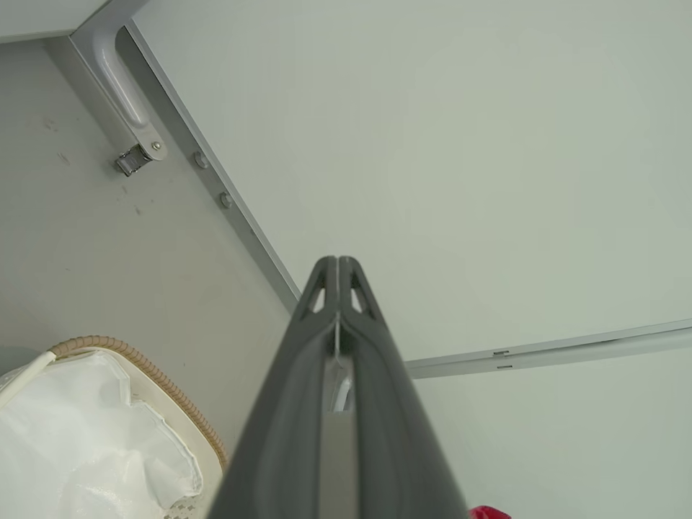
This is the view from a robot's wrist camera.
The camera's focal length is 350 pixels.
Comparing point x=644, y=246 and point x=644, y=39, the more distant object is point x=644, y=246.
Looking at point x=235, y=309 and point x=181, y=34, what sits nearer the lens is point x=181, y=34.
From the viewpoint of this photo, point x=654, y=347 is 77.1 cm away.
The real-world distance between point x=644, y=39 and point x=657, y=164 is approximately 19.2 cm.
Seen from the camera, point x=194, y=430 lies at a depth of 42.6 cm.
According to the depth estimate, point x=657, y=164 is 54.7 cm from the camera.
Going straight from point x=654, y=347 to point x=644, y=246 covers 28.6 cm.
